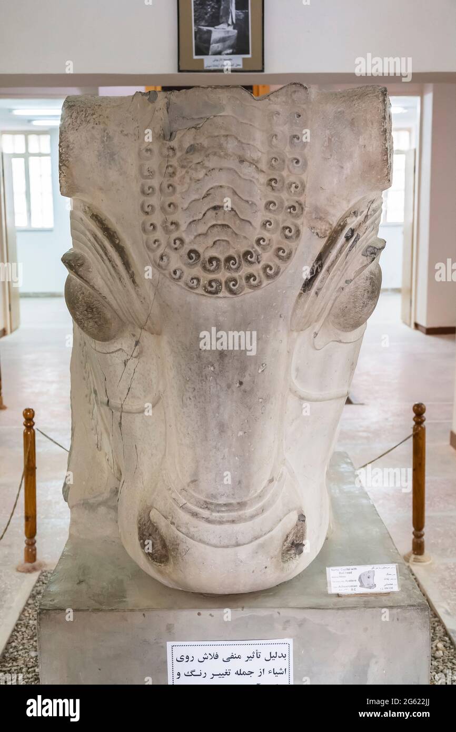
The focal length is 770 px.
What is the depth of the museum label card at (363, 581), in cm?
201.2
